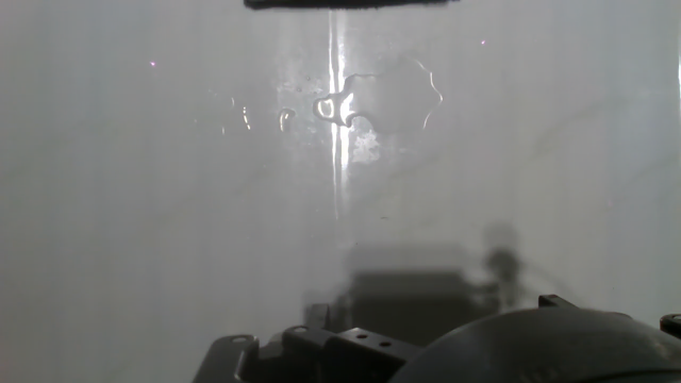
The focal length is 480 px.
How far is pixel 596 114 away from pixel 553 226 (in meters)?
0.105

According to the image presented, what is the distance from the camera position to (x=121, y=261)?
43.1 centimetres

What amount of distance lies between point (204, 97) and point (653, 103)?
15.56 inches

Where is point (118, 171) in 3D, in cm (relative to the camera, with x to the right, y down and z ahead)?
(-20.2, -1.9, 42.8)

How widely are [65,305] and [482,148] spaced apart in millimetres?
398

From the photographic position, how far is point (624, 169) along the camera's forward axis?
1.403 ft

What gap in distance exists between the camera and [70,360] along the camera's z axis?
1.424ft

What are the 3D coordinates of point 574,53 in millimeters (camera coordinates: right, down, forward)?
(198, -123, 424)

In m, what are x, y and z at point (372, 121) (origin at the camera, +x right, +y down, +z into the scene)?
(0.023, -0.064, 0.427)

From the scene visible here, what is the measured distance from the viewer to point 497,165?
1.404ft

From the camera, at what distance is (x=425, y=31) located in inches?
16.67

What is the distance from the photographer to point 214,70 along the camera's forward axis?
424 mm

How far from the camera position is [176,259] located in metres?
0.431

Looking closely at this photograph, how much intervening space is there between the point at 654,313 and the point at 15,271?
57.4 centimetres

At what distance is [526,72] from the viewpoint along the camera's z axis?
424 mm

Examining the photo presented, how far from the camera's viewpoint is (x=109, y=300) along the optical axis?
43.2cm

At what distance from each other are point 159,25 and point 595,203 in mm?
415

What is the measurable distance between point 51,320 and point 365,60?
0.364 meters
